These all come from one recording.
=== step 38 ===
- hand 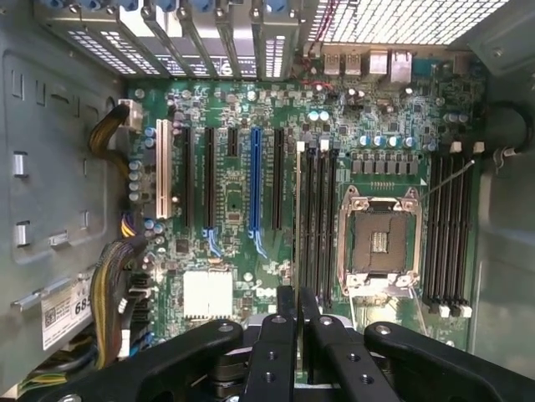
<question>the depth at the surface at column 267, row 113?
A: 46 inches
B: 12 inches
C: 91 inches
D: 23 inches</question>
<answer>B</answer>
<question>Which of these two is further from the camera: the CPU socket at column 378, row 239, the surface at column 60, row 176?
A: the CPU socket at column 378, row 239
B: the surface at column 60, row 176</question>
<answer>A</answer>
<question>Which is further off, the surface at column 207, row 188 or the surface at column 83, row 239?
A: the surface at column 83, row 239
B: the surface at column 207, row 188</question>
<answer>B</answer>
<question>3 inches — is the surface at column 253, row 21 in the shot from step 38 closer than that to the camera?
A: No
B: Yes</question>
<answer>A</answer>
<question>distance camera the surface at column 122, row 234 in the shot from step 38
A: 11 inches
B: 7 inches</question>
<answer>A</answer>
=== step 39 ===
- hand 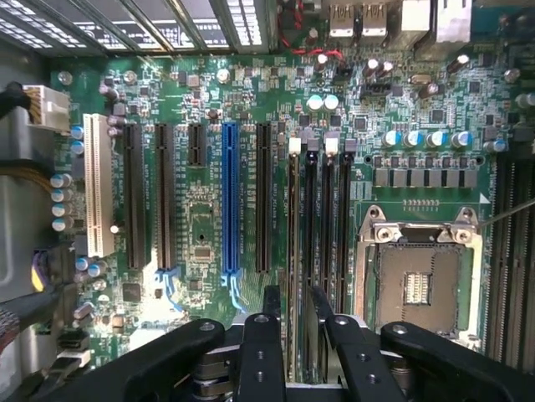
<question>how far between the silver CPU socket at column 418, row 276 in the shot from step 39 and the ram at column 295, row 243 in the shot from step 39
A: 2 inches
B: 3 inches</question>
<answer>B</answer>
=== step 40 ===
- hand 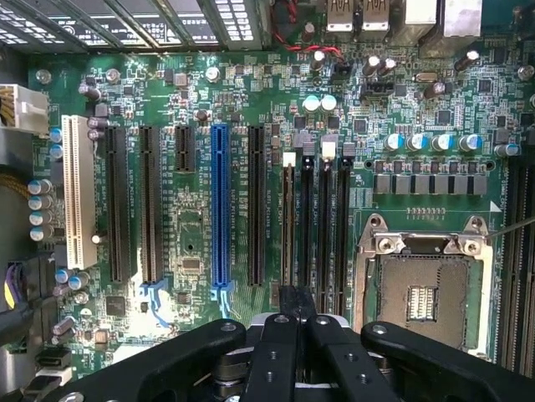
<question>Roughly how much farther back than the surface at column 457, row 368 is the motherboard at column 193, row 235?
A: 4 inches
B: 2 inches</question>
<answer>A</answer>
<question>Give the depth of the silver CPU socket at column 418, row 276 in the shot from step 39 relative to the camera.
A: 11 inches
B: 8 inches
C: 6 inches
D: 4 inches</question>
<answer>B</answer>
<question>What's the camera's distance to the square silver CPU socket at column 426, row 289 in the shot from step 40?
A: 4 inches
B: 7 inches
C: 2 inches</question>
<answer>B</answer>
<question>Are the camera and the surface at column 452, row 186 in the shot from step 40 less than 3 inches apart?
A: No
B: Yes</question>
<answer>A</answer>
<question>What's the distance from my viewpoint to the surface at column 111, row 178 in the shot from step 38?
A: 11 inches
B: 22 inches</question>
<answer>A</answer>
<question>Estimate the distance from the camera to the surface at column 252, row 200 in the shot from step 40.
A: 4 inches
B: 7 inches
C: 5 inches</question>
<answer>B</answer>
